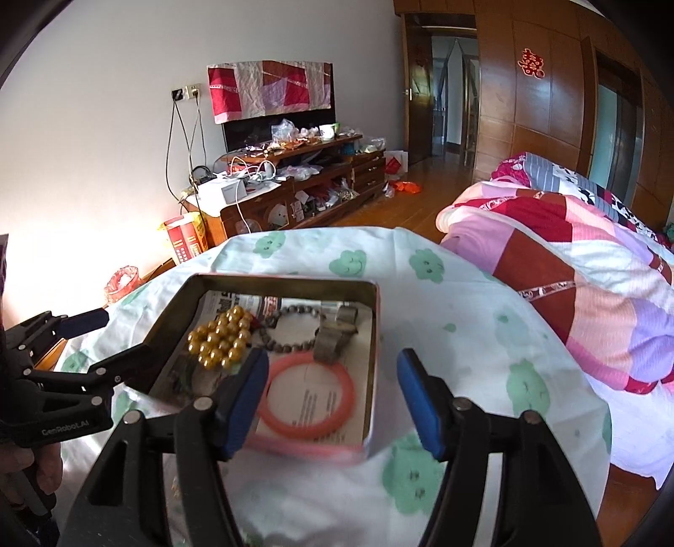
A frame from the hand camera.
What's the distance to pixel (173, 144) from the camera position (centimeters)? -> 105.1
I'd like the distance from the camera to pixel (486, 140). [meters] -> 2.072
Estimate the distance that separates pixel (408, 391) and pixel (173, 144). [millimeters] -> 1528
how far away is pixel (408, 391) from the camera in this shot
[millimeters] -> 95
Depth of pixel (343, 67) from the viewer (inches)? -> 59.9
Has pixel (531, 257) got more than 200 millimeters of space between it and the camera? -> Yes
